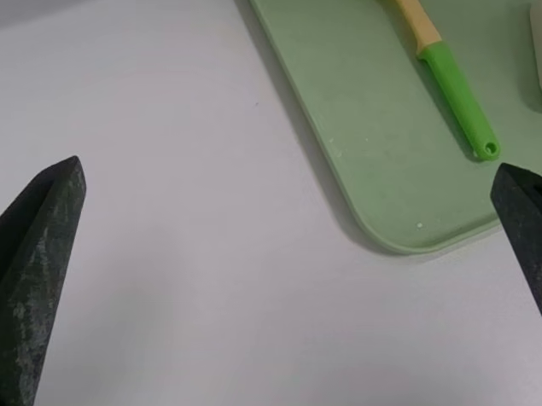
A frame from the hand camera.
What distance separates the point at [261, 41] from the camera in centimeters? 33.4 cm
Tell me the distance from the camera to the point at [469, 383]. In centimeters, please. 28.5 cm
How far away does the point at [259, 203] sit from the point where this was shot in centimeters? 30.4 cm
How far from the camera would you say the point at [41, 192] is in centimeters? 10.7 cm
